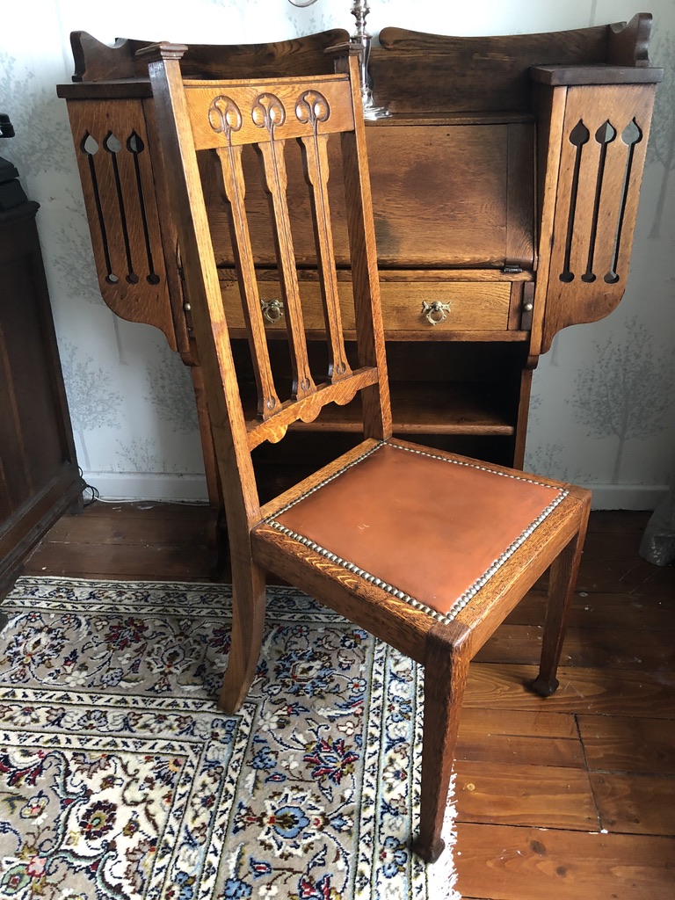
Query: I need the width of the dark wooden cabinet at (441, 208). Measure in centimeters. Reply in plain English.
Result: Looks like 93 centimetres.
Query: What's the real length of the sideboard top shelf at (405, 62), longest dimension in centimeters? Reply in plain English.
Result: 103 centimetres, roughly.
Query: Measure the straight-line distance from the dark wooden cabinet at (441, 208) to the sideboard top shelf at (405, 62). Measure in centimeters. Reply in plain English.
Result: Straight line: 31 centimetres.
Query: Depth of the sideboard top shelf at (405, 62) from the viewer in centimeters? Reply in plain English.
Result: I'd say 195 centimetres.
